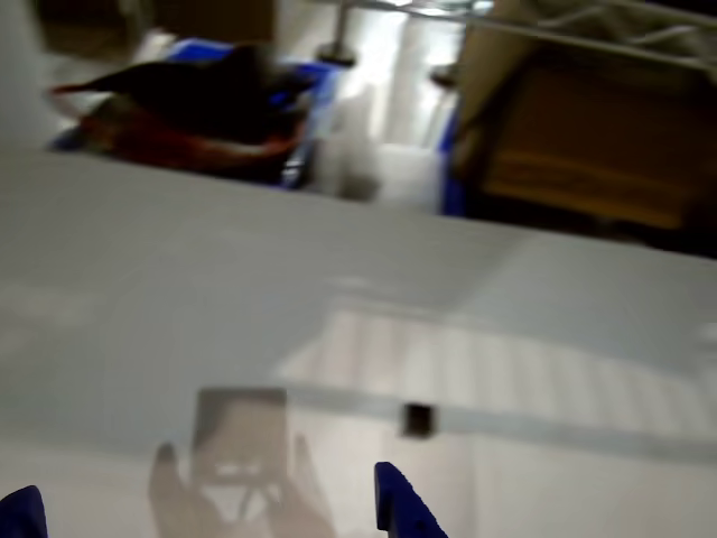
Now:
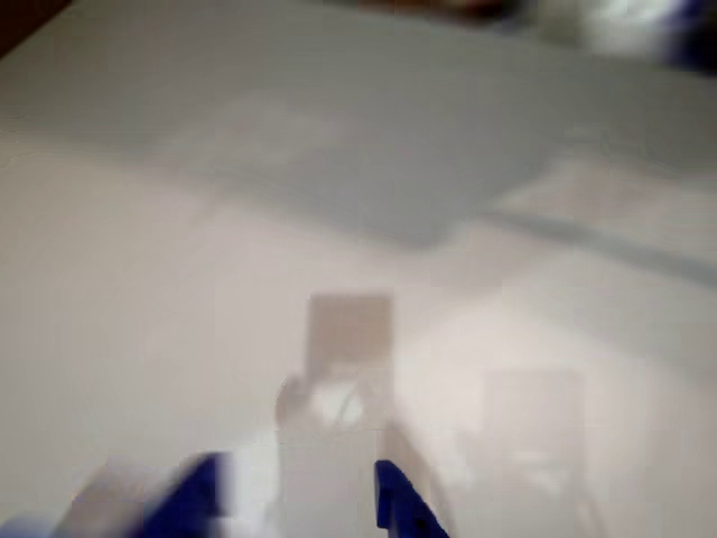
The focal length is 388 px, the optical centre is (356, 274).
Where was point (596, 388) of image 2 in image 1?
out of view
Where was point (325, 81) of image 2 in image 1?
[123, 253]
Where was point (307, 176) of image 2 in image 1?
[88, 378]
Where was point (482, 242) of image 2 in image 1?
[298, 439]
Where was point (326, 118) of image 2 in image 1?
[120, 298]
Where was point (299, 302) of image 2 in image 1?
out of view
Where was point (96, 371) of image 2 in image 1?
out of view
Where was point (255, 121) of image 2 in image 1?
[29, 310]
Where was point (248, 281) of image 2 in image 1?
out of view
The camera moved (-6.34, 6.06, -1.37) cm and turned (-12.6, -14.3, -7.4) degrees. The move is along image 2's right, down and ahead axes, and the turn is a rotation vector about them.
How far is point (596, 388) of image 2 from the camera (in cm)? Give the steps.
Same point in image 1: out of view, so can't triangulate
Depth ≈ 20.3 cm
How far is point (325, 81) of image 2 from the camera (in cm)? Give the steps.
Same point in image 1: (123, 253)
Lens distortion: small
Without the rotation = (123, 253) rotated by (12.6, 14.3, 7.4) degrees = (242, 149)
Disparity in x = 242 - 325 = -83 px
Pixels from centre = 242 - 356 = -114 px
Depth = (focal length * move right - pixels from centre * move ahead) / disparity = (388 * (-6.34) - (-114) * (-1.37)) / (-83) = (-2459.92 - 156.18) / (-83) = -2616.1 / (-83) = 31.5 cm
